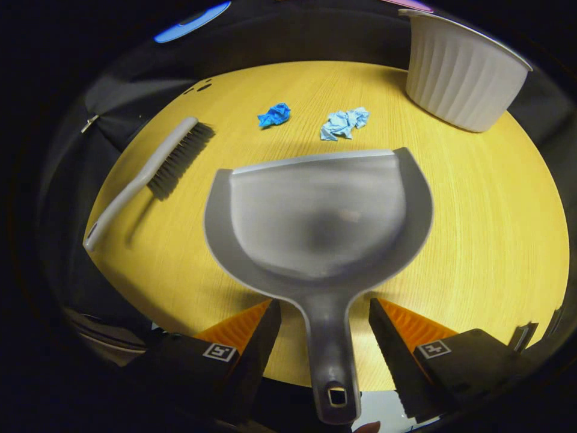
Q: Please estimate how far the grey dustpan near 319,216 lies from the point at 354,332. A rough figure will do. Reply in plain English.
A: Around 5in, point to point.
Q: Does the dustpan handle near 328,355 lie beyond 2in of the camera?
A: yes
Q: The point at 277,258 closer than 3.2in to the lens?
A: no
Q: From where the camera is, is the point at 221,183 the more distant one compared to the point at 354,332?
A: yes
